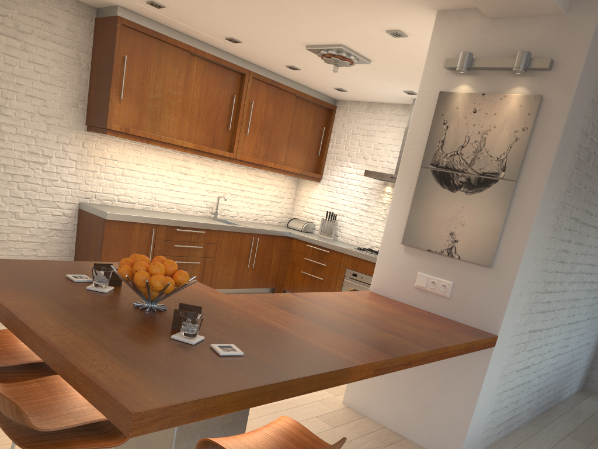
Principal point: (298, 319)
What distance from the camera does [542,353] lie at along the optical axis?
13.3ft

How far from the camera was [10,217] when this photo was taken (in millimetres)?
5052

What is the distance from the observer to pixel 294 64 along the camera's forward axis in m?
5.64

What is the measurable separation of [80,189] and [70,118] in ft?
2.32

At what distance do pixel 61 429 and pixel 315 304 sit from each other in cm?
166

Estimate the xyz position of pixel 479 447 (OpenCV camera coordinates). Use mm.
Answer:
(1287, 911, 3625)

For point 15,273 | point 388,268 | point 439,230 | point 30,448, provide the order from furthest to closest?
point 388,268 → point 439,230 → point 15,273 → point 30,448

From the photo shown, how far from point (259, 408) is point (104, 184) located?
3.48m

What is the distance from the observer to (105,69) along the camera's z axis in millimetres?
4960

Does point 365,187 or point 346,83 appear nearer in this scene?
point 346,83

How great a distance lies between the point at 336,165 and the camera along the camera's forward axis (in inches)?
287

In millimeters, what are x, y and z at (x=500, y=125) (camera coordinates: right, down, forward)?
(1208, -1165, 3058)

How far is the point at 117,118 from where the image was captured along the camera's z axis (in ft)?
16.7

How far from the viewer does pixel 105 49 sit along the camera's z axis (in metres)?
4.94

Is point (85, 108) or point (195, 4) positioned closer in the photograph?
point (195, 4)

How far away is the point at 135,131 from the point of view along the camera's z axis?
5.22 metres

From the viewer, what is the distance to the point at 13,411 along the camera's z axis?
5.07 feet

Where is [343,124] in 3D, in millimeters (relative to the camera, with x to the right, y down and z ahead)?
(622, -2743, 7180)

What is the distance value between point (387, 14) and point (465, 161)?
127 cm

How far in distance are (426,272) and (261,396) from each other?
83.9 inches

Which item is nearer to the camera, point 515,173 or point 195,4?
point 515,173

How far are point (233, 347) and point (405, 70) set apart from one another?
162 inches

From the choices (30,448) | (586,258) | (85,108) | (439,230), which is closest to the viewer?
(30,448)
